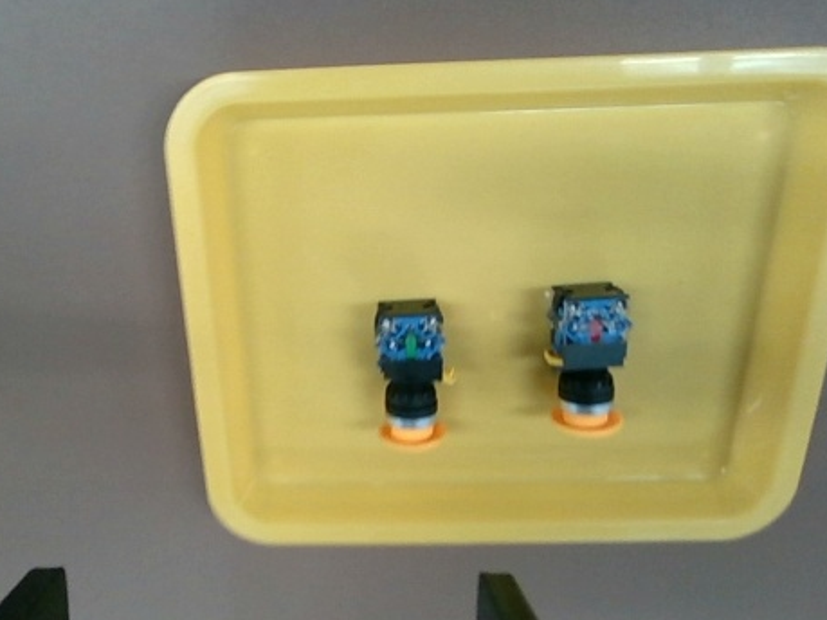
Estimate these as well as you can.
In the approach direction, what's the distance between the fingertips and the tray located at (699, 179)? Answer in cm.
Approximately 20.3 cm

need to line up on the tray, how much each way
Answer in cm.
20.4 cm right, 11.6 cm up

